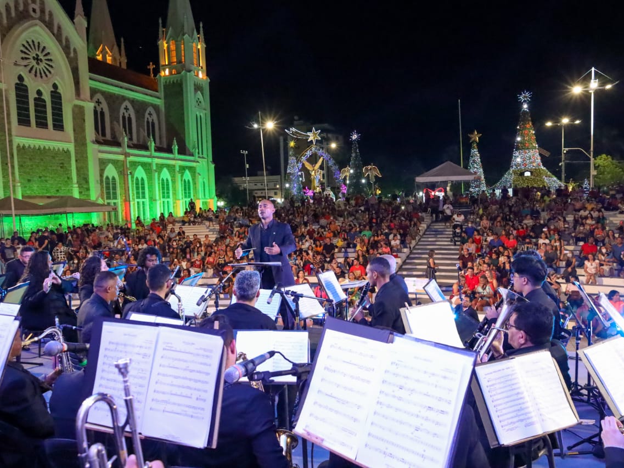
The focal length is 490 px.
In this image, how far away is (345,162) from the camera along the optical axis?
240 feet

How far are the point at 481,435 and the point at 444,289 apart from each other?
10.4 m

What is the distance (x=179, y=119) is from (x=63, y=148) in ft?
42.4

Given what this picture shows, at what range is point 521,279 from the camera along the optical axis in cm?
451

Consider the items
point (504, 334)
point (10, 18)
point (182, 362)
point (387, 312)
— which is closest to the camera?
point (182, 362)

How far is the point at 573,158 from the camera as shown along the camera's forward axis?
227ft

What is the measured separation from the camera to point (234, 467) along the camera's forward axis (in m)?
2.50

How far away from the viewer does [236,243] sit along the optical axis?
1538cm

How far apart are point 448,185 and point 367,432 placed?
116ft

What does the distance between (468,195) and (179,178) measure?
2151 centimetres

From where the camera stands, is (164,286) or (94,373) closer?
(94,373)

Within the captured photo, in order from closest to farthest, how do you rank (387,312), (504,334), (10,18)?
(504,334), (387,312), (10,18)

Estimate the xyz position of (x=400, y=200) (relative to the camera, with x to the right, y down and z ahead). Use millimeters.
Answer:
(4846, -1841, 27191)

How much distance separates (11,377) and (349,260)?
33.9ft

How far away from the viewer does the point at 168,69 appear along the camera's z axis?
1563 inches

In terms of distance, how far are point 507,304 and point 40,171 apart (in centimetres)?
2852

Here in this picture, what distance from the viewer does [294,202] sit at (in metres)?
30.2

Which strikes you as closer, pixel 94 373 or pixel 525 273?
pixel 94 373

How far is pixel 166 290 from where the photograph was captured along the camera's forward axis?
15.4 feet

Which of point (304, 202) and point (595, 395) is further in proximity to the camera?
point (304, 202)

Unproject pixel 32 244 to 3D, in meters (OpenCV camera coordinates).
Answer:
(-9.73, 0.38, 16.85)

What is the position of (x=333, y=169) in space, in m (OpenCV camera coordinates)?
(1.79, -5.30, 40.35)

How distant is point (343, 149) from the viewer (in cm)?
7504
